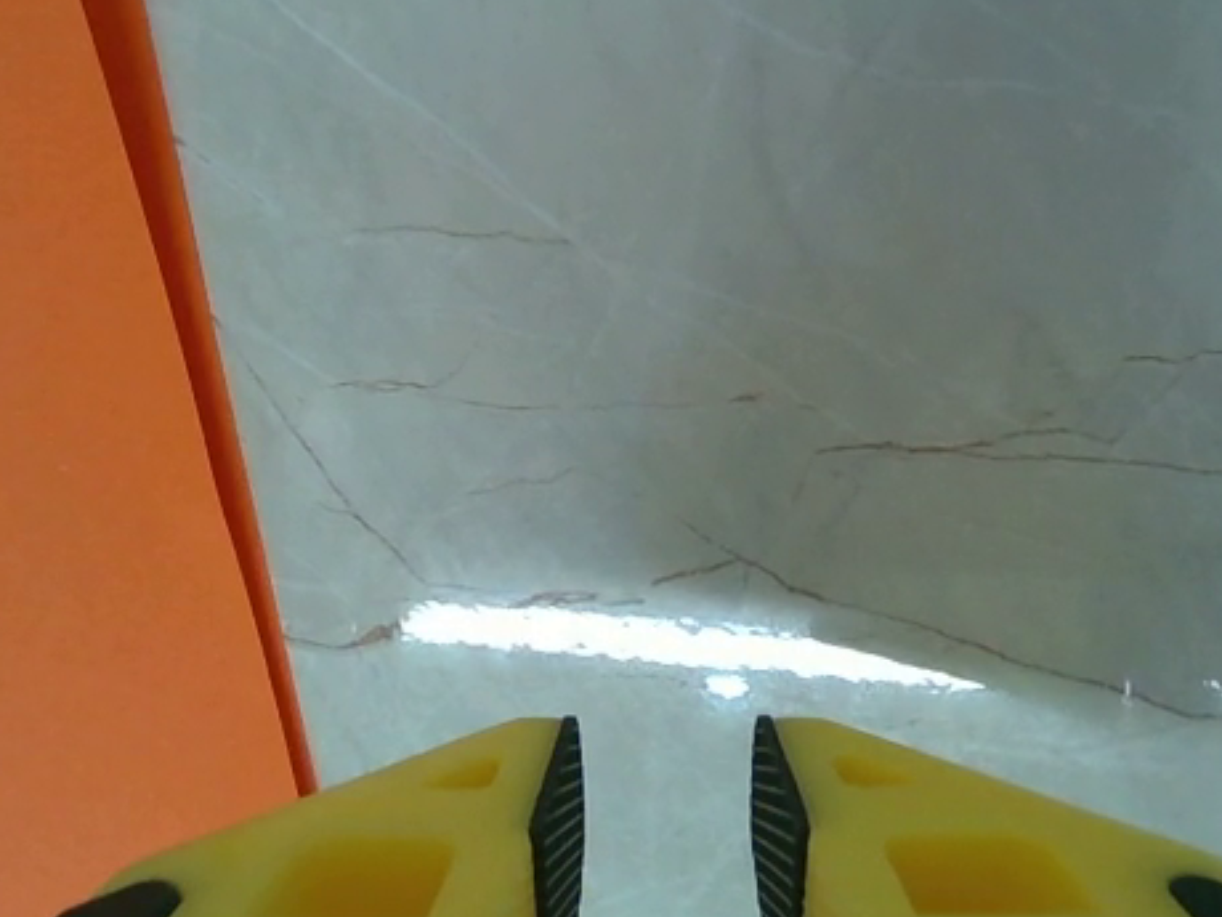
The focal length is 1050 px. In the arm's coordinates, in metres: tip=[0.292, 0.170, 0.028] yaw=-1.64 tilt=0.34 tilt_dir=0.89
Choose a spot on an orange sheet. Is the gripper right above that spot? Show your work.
Orange sheet: pixel (43, 692)
Spot straight below the gripper: (714, 661)
Gap right in the picture: about -0.097 m
Gap up in the picture: about -0.022 m
Picture right, in the arm's axes = (cos(yaw), sin(yaw)) = (cos(-1.64), sin(-1.64)) = (-0.069, -0.998)
Picture up, in the arm's axes = (-sin(yaw), cos(yaw)) = (0.998, -0.069)
Move = gap right * picture right + gap up * picture up = -0.097 * (-0.069, -0.998) + (-0.022) * (0.998, -0.069) = (-0.015, 0.098) m
New position = tip + move = (0.292, 0.170) + (-0.015, 0.098) = (0.277, 0.268) m
Distance to move = sqrt((-0.015)^2 + 0.098^2) = 0.099 m
Lined up (within 0.02 m)? 0.099 >= 0.02, so no
